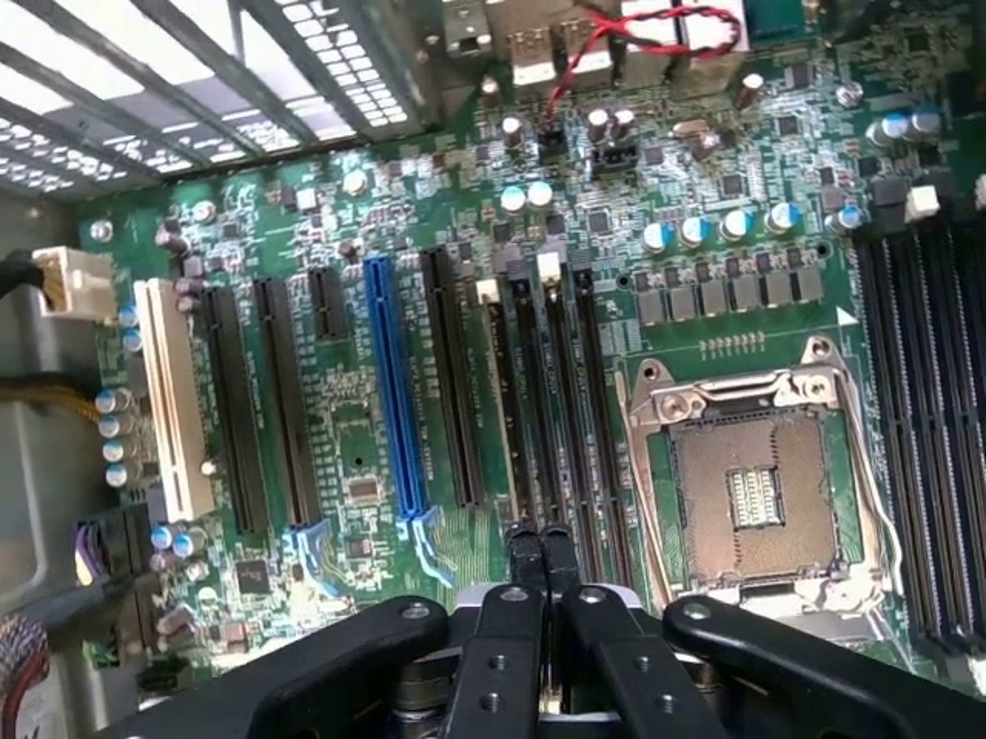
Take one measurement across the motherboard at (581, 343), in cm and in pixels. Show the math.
Actual span: about 29.7 cm
Endpoints: (99, 343), (942, 343)
Apparent span = 942 - 99 = 843 px
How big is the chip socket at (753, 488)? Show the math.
Actual span: about 5.7 cm
Endpoints: (742, 415), (768, 581)
Apparent span = sqrt((768 - 742)^2 + (581 - 415)^2) = 168 px
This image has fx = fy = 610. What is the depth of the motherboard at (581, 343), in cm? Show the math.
Depth = focal length * actual span / apparent span = 610 * 29.7 / 843 = 21.5 cm
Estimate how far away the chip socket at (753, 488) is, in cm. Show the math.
Depth = focal length * actual span / apparent span = 610 * 5.7 / 168 = 20.7 cm
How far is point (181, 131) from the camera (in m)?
0.19
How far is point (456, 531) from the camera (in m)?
0.22
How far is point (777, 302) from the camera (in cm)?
19.7
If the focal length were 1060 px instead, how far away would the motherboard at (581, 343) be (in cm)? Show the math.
Depth = focal length * actual span / apparent span = 1060 * 29.7 / 843 = 37.3 cm
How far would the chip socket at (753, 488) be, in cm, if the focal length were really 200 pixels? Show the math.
Depth = focal length * actual span / apparent span = 200 * 5.7 / 168 = 6.8 cm
